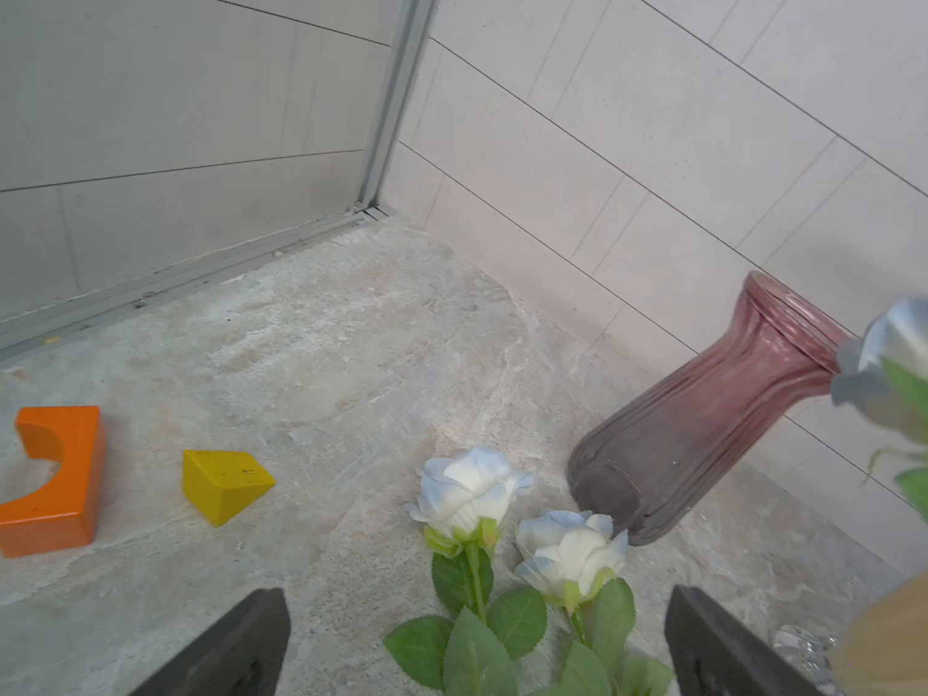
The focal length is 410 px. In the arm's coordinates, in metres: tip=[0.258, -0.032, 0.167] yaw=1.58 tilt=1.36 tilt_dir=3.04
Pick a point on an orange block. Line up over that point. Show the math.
Orange block: pixel (44, 522)
Where the gripper would land: below the picture
Gap right in the picture ≈ -0.142 m
Gap up in the picture ≈ 0.055 m
Picture right, in the arm's axes = (cos(yaw), sin(yaw)) = (cos(1.58), sin(1.58)) = (-0.009, 1.000)
Picture up, in the arm's axes = (-sin(yaw), cos(yaw)) = (-1.000, -0.009)
Move = gap right * picture right + gap up * picture up = -0.142 * (-0.009, 1.000) + 0.055 * (-1.000, -0.009) = (-0.054, -0.142) m
New position = tip + move = (0.258, -0.032) + (-0.054, -0.142) = (0.204, -0.174) m
Length of the move = sqrt((-0.054)^2 + (-0.142)^2) = 0.152 m
Lined up before moving (within 0.02 m)? 0.152 >= 0.02, so no
